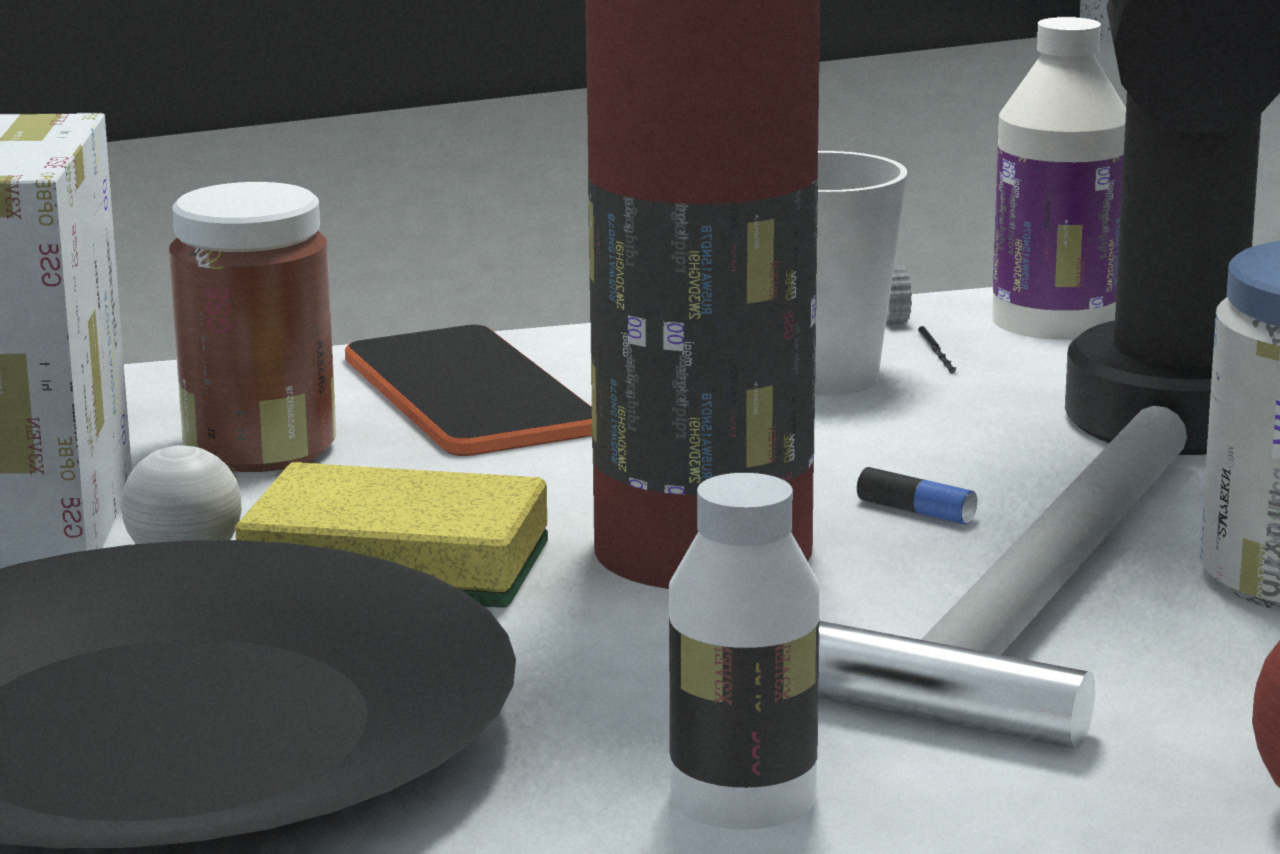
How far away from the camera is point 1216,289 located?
1.187 meters

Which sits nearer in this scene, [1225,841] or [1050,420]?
[1225,841]

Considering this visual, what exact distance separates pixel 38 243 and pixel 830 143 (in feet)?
12.156

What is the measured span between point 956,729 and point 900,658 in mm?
31

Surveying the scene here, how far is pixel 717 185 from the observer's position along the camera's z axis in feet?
3.290

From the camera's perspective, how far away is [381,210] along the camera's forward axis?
4.286 metres

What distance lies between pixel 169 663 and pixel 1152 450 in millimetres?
420

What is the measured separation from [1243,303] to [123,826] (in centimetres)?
44.9

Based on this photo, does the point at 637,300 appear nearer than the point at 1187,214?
Yes

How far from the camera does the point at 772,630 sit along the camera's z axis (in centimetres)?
85.4

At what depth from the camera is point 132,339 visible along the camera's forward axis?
3681 mm

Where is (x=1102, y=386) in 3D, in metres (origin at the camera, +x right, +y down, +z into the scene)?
(0.203, -0.018, 1.199)

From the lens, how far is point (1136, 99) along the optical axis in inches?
45.21

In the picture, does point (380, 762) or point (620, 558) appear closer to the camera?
point (380, 762)

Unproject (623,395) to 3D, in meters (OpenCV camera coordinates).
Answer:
(-0.006, -0.012, 1.044)

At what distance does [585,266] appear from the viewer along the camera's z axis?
156.93 inches

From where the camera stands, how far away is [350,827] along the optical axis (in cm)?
88.0
